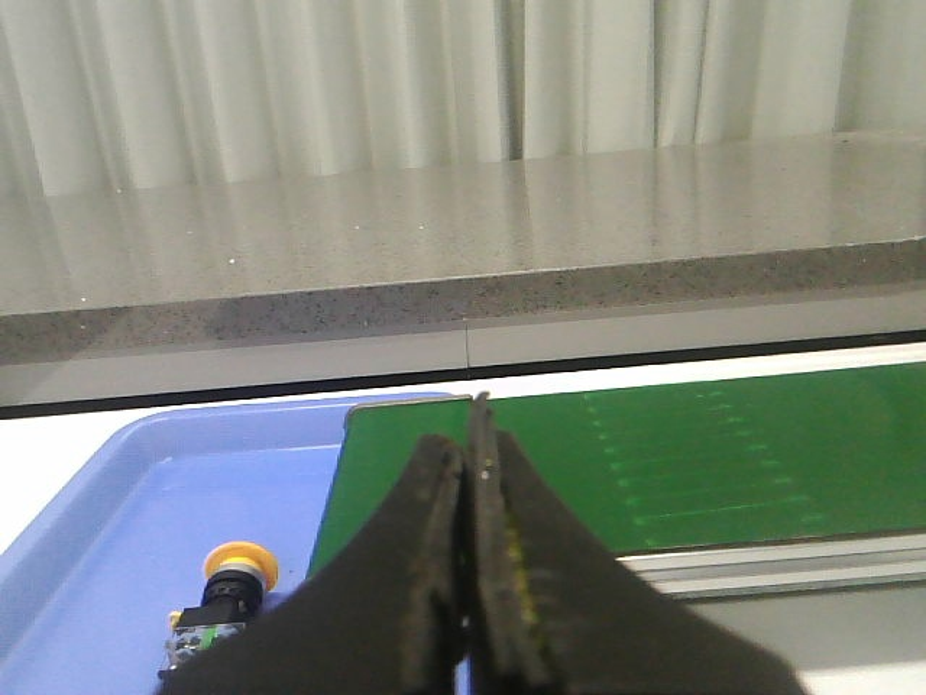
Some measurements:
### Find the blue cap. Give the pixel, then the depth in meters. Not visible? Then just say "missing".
missing

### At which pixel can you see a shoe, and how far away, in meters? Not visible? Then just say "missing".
missing

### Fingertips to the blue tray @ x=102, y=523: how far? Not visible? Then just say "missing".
0.393 metres.

